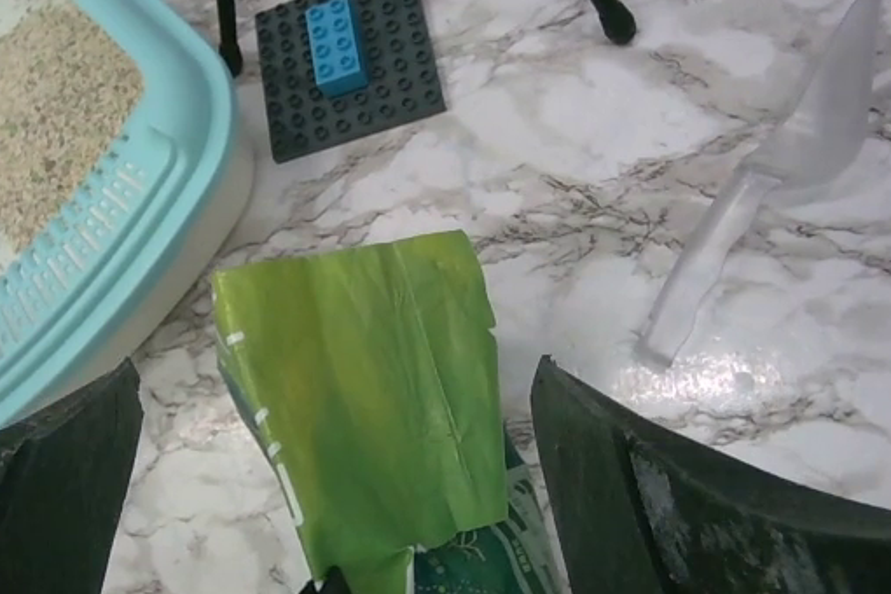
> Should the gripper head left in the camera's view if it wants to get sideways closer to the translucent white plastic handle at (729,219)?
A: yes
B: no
B
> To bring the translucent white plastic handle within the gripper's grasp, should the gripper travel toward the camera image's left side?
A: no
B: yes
A
